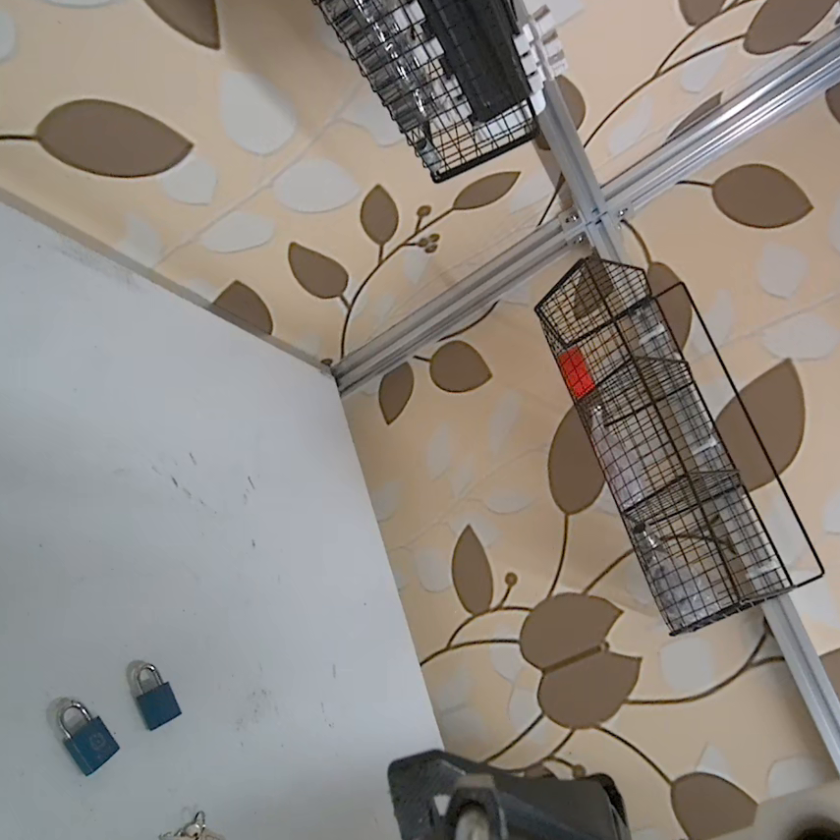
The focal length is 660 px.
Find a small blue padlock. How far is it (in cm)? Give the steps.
Location: (89, 741)
Opposite edges: (62, 700), (103, 763)
Apparent span = √((103 - 62)² + (763 - 700)²) = 75 px
Physical span ≈ 4.5 cm
Distance = focal length · physical span / apparent span = 660 · 4.5 / 75 = 39.6 cm
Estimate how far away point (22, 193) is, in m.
0.567
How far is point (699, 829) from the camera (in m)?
0.719
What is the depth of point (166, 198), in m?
0.624
